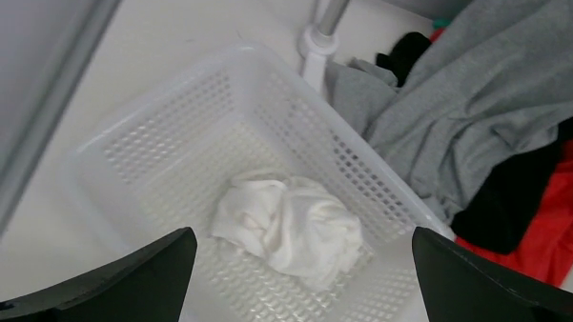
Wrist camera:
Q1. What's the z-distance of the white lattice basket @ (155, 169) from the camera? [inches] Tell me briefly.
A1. From the viewpoint of this photo, the white lattice basket @ (155, 169) is 17.3 inches away.

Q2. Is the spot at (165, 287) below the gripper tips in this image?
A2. Yes.

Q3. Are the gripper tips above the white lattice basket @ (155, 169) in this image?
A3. No.

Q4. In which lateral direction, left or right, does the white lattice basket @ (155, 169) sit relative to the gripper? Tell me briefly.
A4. With respect to the fingers, the white lattice basket @ (155, 169) is located on the left.

